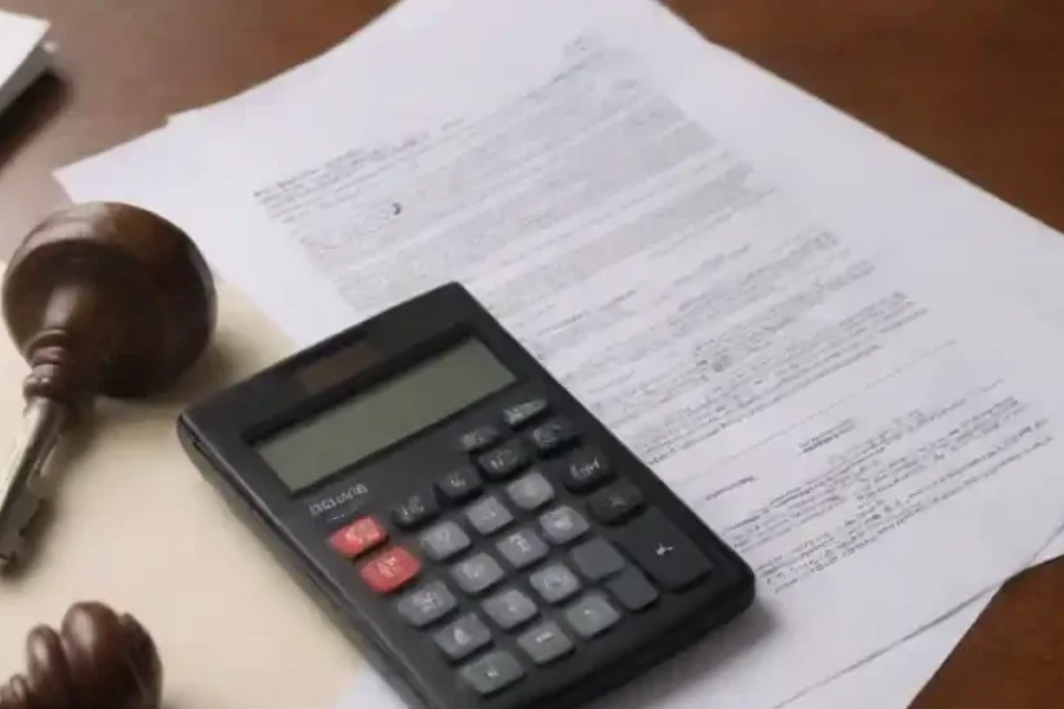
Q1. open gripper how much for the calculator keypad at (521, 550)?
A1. 8.5 centimetres

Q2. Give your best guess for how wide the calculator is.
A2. 8.6 centimetres

